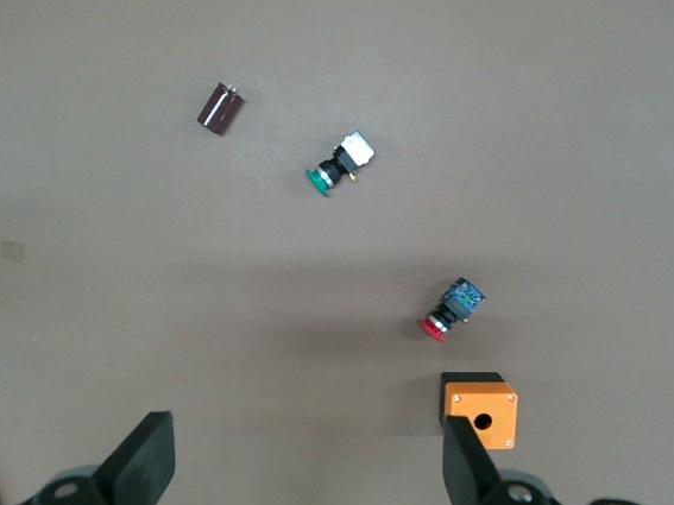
- Give the depth of the orange box at <479, 408> relative to the camera. In centimeters, please. Digits only.
= 53.4
- Depth estimate for point <213, 447>, please. In centimeters, please. Digits only.
= 61.4
- From where this photo was taken, how far away is point <578, 71>? In centimeters, please. Digits only.
= 53.3
- Checking: how far is point <96, 197> from the orange box at <479, 408>? In centimeters, please. Digits only.
= 52.5
- I want to know how far point <453, 136> is from the camera. In centimeters, please. Digits only.
= 54.6
